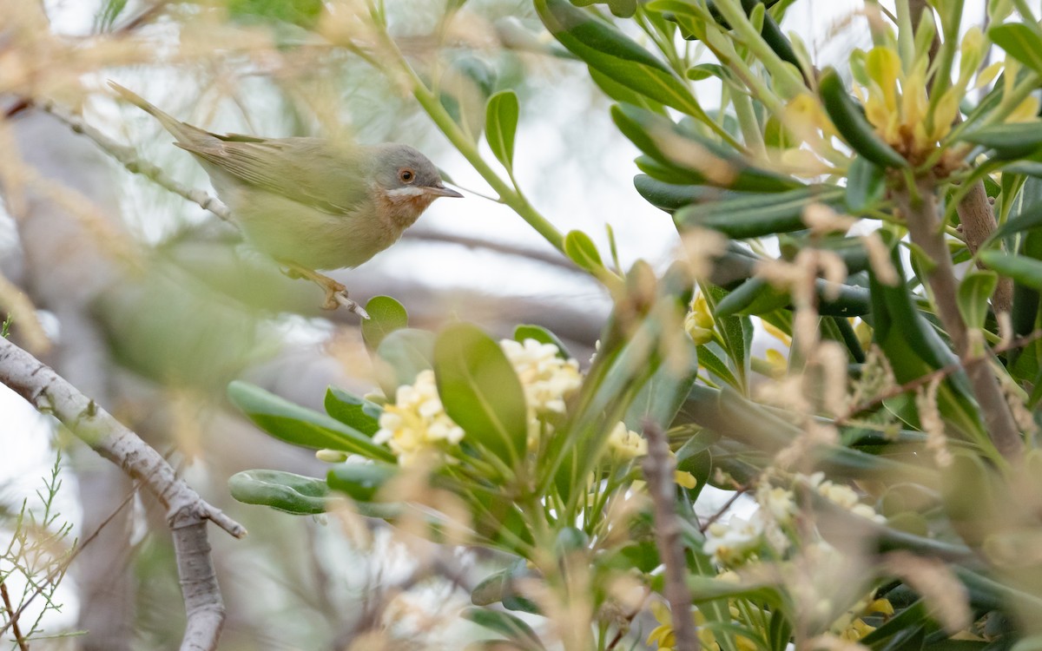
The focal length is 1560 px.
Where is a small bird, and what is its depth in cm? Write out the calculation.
Position in the image: (312, 193)
Endpoints: (111, 84), (412, 222)
Apparent size = sqrt((412 - 111)**2 + (222 - 84)**2) = 331 px
True size ~ 12.1 cm
Depth = focal length * true size / apparent size = 1560 * 12.1 / 331 = 57.0 cm
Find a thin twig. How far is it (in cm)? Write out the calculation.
Position in the image: (135, 161)
Endpoints: (40, 104), (229, 217)
Apparent size = sqrt((229 - 40)**2 + (217 - 104)**2) = 220 px
True size ~ 6.3 cm
Depth = focal length * true size / apparent size = 1560 * 6.3 / 220 = 44.7 cm
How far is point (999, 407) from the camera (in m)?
0.274
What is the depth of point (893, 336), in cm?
27.5
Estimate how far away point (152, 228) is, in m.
0.500
